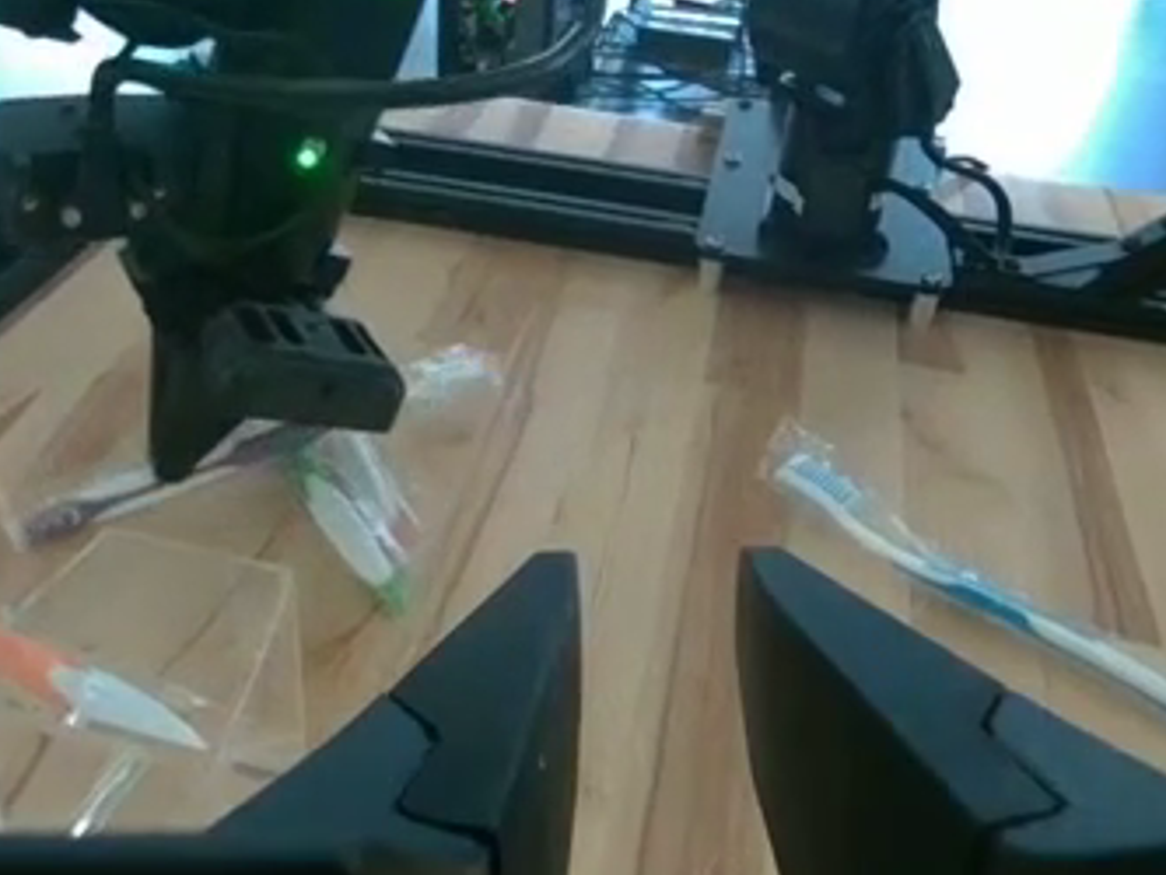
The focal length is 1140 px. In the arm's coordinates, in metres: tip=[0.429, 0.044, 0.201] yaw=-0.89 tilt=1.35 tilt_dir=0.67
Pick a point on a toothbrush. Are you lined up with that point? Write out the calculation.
Toothbrush: at (810, 477)
Where the gripper would land, going straight down: below the picture
Error right in the picture ≈ 0.098 m
Error up in the picture ≈ 0.273 m
Picture right, in the arm's axes = (cos(yaw), sin(yaw)) = (cos(-0.89), sin(-0.89)) = (0.629, -0.777)
Picture up, in the arm's axes = (-sin(yaw), cos(yaw)) = (0.777, 0.629)
Move = error right × picture right + error up × picture up = 0.098 × (0.629, -0.777) + 0.273 × (0.777, 0.629) = (0.274, 0.096) m
Goal = tip + move = (0.429, 0.044) + (0.274, 0.096) = (0.703, 0.140) m
Distance to move = √(0.274² + 0.096²) = 0.290 m
Lined up (within 0.02 m)? 0.290 ≥ 0.02, so no
